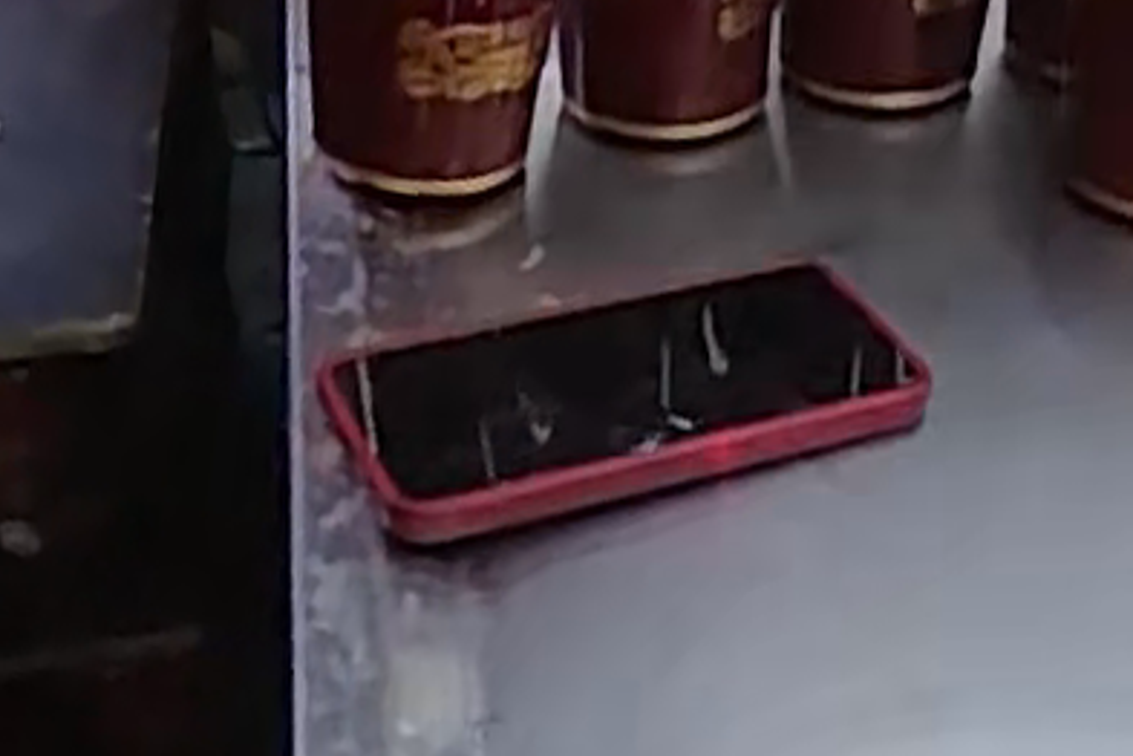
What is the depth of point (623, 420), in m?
0.595
